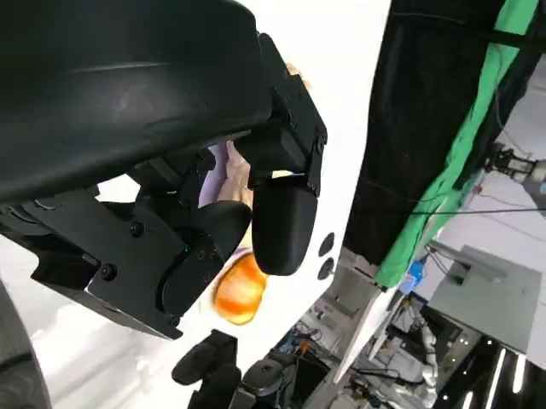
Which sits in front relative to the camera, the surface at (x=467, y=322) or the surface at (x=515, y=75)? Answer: the surface at (x=515, y=75)
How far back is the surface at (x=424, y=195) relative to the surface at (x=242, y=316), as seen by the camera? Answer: 45.0cm
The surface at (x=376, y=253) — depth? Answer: 100.7cm
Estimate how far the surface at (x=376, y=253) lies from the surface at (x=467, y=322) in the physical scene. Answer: 48.8cm
